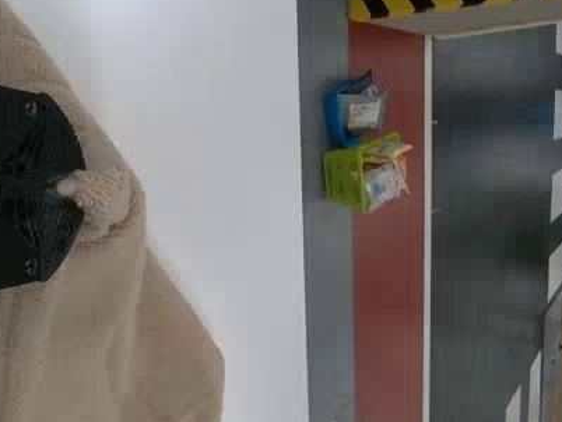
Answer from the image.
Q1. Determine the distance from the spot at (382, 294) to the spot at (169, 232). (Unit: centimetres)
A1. 239 centimetres

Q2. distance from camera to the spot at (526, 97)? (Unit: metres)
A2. 4.93 metres

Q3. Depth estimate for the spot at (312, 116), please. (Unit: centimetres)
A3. 212 centimetres

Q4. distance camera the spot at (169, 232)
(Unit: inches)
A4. 19 inches

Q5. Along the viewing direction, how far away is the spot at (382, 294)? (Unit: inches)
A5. 109 inches

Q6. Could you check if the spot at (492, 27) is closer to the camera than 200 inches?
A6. Yep

